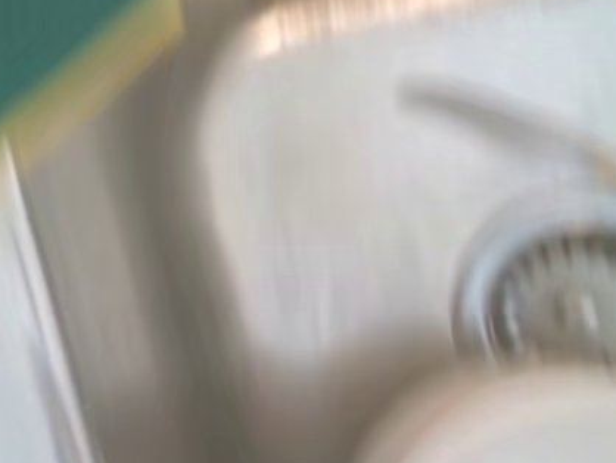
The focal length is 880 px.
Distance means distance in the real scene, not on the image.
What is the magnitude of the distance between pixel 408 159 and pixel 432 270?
1.97 inches

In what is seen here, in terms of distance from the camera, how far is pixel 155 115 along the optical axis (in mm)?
375

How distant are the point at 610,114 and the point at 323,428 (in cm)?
18.6

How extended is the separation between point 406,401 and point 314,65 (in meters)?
0.15

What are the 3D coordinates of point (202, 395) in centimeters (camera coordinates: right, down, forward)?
(-4.6, 7.2, 38.9)

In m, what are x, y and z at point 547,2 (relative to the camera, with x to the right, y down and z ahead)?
(0.103, -0.099, 0.385)

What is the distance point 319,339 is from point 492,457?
0.346 feet

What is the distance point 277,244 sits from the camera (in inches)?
15.18

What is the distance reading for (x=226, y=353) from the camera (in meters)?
0.39

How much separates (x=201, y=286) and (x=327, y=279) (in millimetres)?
56

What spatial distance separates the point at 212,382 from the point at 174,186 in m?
0.09

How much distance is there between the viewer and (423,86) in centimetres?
38.4

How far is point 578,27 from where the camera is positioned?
0.39 m

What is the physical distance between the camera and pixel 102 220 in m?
0.38

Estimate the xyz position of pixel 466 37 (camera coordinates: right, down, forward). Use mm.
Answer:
(68, -84, 383)

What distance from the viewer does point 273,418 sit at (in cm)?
39.3

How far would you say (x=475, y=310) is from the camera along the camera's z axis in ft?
1.30

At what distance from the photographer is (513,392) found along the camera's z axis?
306mm
